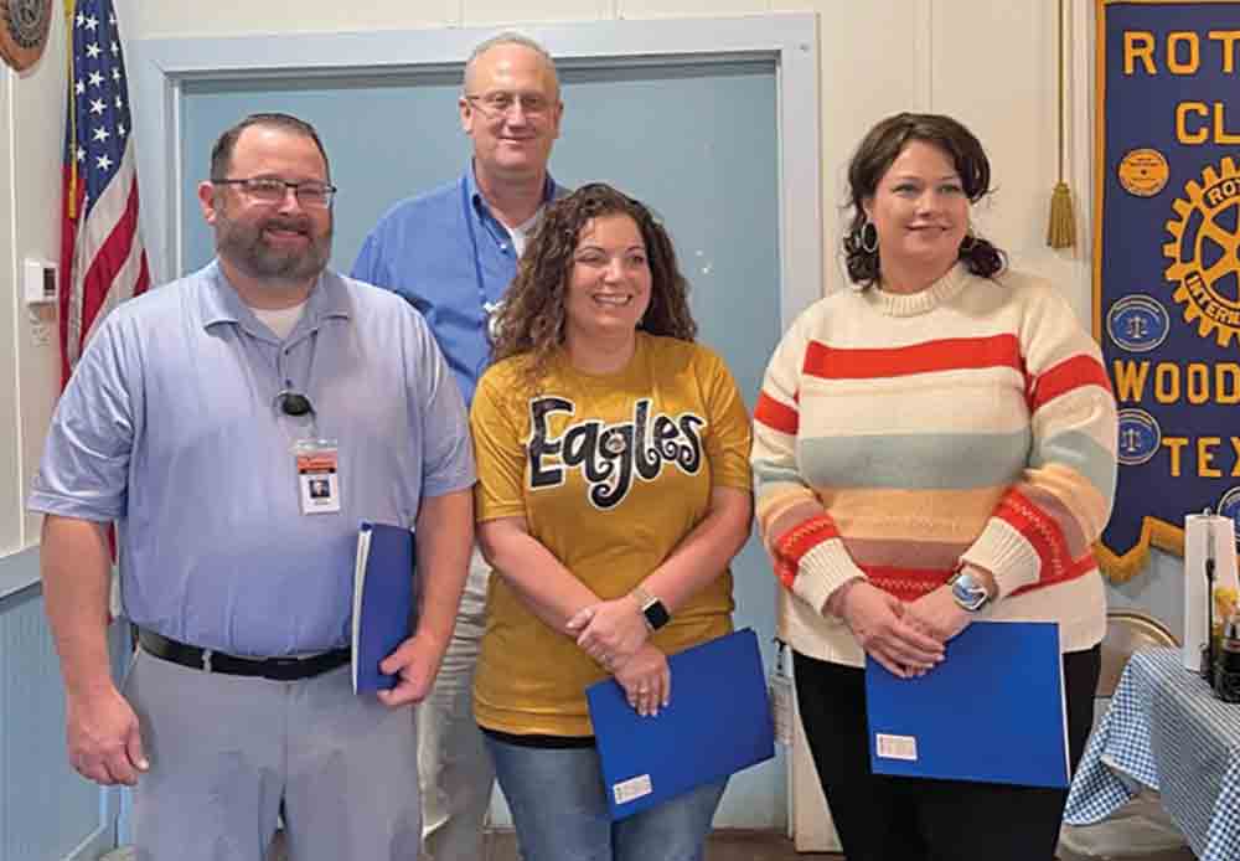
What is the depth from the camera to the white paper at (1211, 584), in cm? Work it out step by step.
Opposite edges: (1206, 513), (1203, 674)
True size across the view: about 31.1 cm
Size in pixels = sqrt((1206 - 1203)^2 + (674 - 513)^2) = 161 px
Focal length: about 1240 px
Depth = focal length * true size / size in pixels = 1240 * 31.1 / 161 = 239.5 cm
